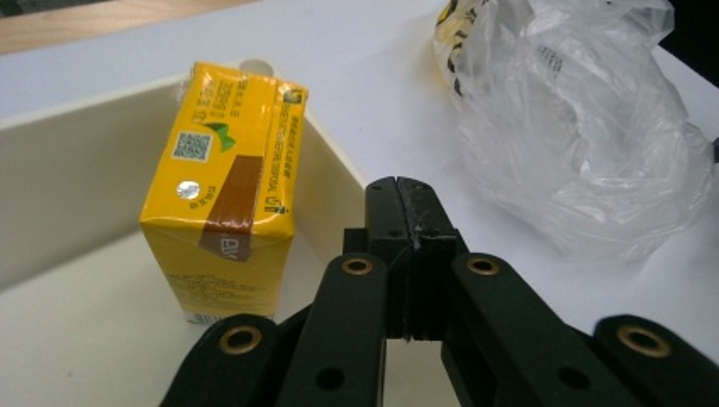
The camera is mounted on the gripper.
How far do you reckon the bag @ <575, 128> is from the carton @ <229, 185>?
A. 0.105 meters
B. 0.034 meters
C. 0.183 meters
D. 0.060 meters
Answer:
C. 0.183 meters
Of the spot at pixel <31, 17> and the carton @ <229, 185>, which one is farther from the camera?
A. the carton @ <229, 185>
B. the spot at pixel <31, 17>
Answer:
B. the spot at pixel <31, 17>
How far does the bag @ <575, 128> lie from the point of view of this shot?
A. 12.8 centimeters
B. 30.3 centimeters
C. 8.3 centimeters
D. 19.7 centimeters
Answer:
D. 19.7 centimeters
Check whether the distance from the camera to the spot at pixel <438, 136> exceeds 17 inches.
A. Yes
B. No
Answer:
B. No
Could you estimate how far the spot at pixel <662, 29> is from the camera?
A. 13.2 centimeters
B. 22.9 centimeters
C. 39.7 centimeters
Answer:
C. 39.7 centimeters
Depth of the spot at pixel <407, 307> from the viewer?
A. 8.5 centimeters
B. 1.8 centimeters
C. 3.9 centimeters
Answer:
A. 8.5 centimeters
